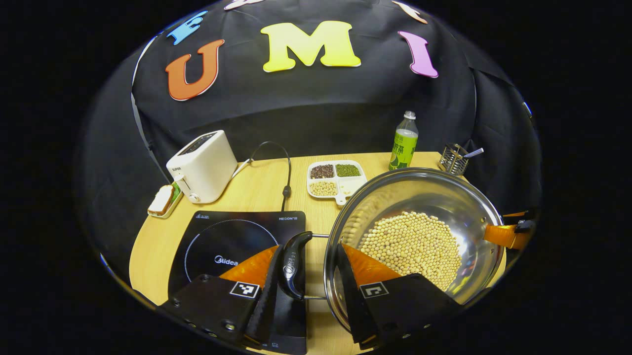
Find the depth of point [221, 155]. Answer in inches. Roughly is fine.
Estimated at 17 in.
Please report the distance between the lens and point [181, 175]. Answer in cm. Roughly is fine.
It's roughly 30 cm from the lens.
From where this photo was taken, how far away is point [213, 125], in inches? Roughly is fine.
It's 20 in away.
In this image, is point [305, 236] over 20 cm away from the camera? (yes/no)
No.
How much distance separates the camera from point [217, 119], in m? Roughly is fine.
The camera is 0.50 m from point [217, 119].
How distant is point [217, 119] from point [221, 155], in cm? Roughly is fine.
22 cm or so.
